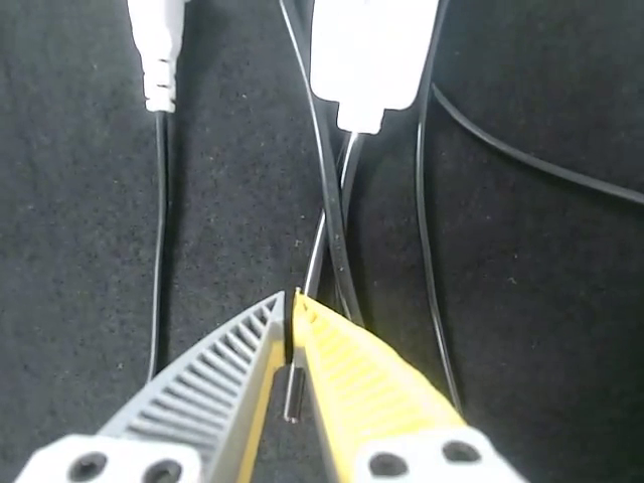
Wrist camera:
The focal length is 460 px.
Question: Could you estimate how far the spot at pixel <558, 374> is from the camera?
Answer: 14.0 centimeters

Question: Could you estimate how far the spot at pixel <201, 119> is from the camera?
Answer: 14.4 centimeters

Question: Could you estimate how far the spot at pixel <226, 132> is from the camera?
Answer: 14.3 centimeters

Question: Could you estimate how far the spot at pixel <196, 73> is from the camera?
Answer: 14.3 centimeters

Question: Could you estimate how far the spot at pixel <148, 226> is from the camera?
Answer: 14.7 centimeters

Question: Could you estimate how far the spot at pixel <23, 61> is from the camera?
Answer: 14.8 centimeters

